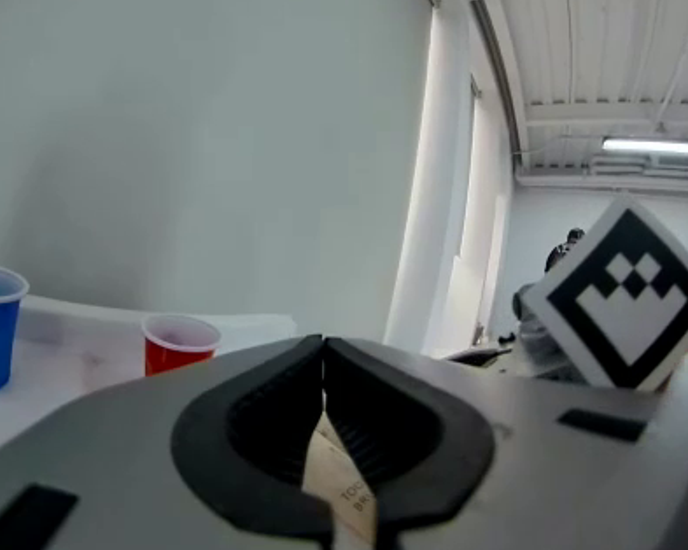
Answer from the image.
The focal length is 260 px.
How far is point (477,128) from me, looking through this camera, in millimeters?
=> 1912
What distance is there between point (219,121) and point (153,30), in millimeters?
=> 213
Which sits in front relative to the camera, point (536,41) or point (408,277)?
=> point (408,277)
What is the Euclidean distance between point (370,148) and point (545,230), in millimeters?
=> 4061
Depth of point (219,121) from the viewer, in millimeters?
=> 415
